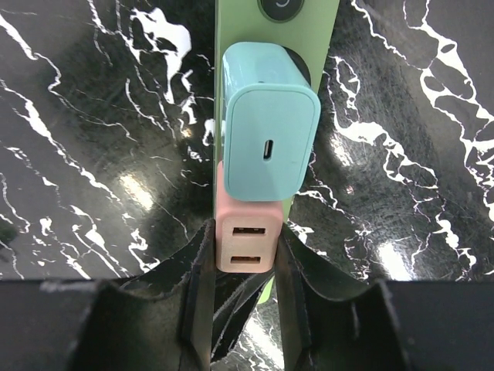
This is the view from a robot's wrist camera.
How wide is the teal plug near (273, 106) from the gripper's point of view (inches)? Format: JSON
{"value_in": 1.2}
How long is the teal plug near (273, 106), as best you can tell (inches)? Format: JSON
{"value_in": 2.4}
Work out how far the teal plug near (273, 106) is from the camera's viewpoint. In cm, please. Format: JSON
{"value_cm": 9.3}
